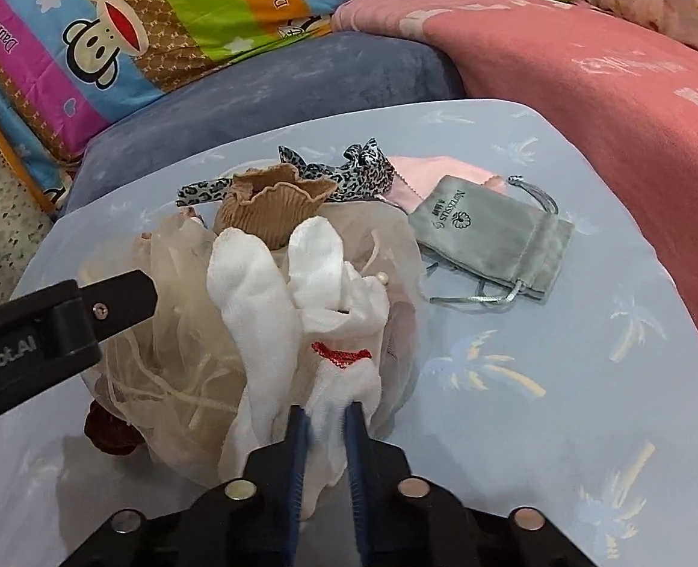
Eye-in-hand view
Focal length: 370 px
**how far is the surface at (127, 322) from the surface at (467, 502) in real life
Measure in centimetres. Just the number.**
14.5

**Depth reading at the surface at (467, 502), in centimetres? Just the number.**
12.4

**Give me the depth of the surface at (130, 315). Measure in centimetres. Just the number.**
11.2

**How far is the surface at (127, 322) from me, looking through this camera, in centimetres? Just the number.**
11.0

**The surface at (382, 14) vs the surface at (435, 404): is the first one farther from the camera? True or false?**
True

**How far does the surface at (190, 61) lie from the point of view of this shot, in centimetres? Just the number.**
69.5

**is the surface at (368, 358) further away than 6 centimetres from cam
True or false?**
True

